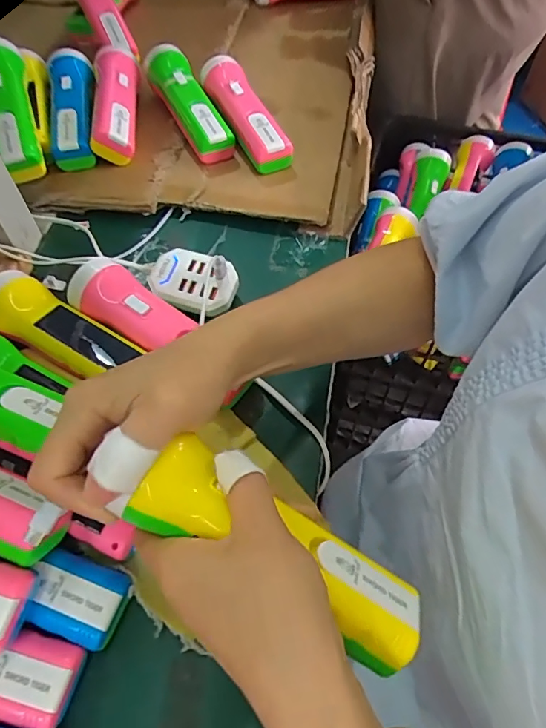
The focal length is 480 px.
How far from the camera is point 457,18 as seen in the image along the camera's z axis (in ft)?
2.085

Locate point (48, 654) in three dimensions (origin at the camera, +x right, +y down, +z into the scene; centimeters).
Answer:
(-12.3, 15.9, 26.3)

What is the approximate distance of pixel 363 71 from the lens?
57.7 centimetres

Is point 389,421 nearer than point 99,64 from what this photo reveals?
No

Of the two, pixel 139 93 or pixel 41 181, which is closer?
pixel 41 181

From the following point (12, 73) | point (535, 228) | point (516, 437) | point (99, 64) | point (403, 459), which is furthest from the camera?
point (99, 64)

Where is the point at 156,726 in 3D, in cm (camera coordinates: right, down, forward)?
(-6.5, 20.4, 27.2)

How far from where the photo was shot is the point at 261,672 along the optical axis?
0.581 ft

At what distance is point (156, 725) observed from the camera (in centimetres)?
27.2

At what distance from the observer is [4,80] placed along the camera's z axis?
1.603ft

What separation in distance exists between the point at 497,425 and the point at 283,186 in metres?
0.355

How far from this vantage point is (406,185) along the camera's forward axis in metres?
0.742

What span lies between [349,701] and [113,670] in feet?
0.562

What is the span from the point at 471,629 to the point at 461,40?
2.416 feet

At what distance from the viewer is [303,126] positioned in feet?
1.903

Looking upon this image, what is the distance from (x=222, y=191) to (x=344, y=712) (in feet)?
1.491

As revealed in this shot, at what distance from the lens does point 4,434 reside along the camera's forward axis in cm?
29.2

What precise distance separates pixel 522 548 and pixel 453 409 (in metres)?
0.104

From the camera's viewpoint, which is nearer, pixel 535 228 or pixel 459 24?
pixel 535 228

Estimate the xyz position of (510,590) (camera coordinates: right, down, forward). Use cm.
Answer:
(10.3, 9.8, 20.8)

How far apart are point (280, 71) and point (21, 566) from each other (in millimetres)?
640

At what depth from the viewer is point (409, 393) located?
2.221 ft

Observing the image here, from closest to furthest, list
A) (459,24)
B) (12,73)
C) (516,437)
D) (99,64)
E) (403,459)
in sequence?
(516,437)
(403,459)
(12,73)
(99,64)
(459,24)
